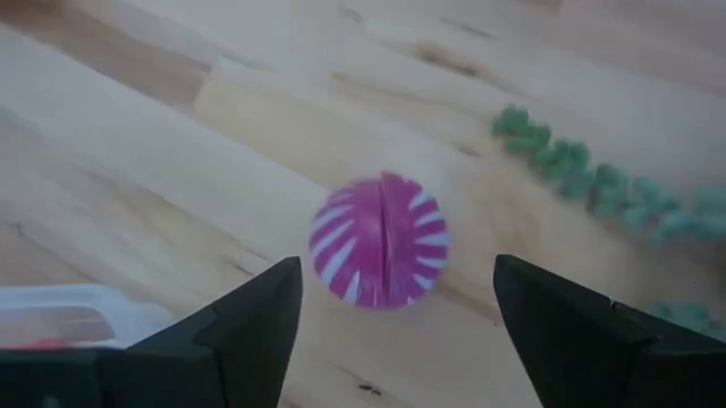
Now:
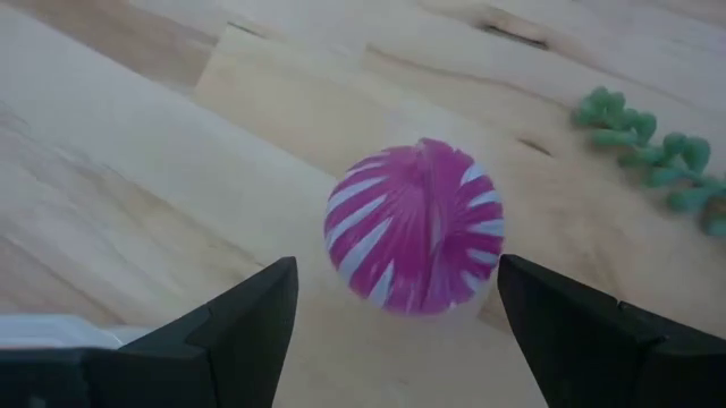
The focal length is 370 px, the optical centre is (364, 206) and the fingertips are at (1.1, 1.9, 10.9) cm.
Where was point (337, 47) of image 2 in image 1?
[310, 74]
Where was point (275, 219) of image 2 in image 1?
[267, 216]
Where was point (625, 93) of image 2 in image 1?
[529, 109]
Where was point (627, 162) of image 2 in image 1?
[533, 162]
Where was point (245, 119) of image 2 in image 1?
[237, 134]
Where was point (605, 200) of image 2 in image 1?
[518, 190]
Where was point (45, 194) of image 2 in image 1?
[63, 196]
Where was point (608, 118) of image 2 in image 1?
[518, 129]
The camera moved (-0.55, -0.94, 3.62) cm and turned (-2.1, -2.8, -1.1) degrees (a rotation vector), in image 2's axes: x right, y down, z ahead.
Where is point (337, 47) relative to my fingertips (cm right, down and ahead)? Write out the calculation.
Match in image 1: (310, 74)
Lens distortion: small, but there's too little parallax to triangulate reliably
Depth by eye ≈ 15.2 cm
Right of the camera = (x - centre x) · depth / focal length = (337 - 364) · 15.2 / 370 = -1.1 cm
Down from the camera = (y - centre y) · depth / focal length = (47 - 206) · 15.2 / 370 = -6.5 cm
From the fingertips = (right, down, depth) - fingertips = (-1.1, -6.5, 15.2) - (1.1, 1.9, 10.9) = (-2.2, -8.4, 4.3) cm
Between the fingers? no
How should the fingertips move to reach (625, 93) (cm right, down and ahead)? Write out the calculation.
Match in image 1: (529, 109)
Lens distortion: small
With the camera's turn undone = (529, 109) rotated by (2.1, 2.8, 1.1) degrees = (555, 95)
Shift in x = 555 - 625 = -70 px
Pixels from centre = 555 - 364 = 191 px
Depth = (focal length · move right - pixels from centre · move ahead) / shift = (370 · (-0.55) - 191 · 3.62) / (-70) = (-203.5 - 691.42) / (-70) = -894.92 / (-70) = 12.8 cm
Right of the camera = (x - centre x) · depth / focal length = (625 - 364) · 12.8 / 370 = 9.0 cm
Down from the camera = (y - centre y) · depth / focal length = (93 - 206) · 12.8 / 370 = -3.9 cm
From the fingertips = (right, down, depth) - fingertips = (9.0, -3.9, 12.8) - (1.1, 1.9, 10.9) = (7.9, -5.8, 1.9) cm
Between the fingers? no
